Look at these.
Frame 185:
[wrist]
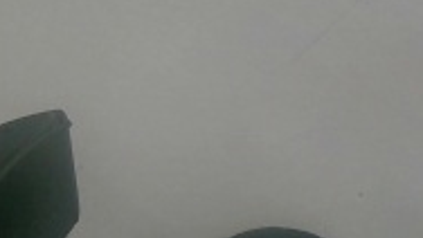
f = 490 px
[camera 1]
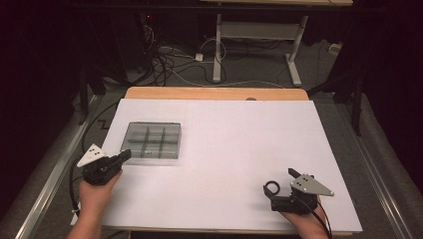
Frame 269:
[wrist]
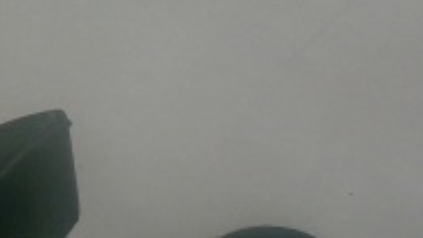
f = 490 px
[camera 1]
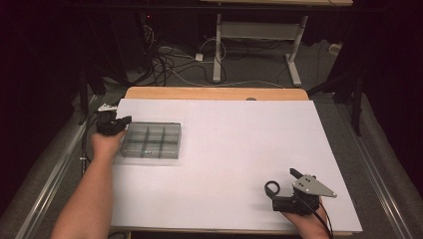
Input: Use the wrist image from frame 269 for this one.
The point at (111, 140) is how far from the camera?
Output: 17.6 cm
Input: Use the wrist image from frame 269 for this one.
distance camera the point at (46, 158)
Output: 7.8 cm
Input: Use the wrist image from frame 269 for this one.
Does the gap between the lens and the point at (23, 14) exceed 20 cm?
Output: Yes
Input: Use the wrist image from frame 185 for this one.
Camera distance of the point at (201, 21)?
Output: 22.4 cm
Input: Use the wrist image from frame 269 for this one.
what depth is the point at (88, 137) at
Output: 17.8 cm
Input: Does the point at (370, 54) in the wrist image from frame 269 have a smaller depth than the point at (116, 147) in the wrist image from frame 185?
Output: No
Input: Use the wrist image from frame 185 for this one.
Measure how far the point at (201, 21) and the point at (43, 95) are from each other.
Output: 7.5 cm
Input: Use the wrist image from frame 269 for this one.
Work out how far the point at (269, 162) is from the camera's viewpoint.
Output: 16.6 cm
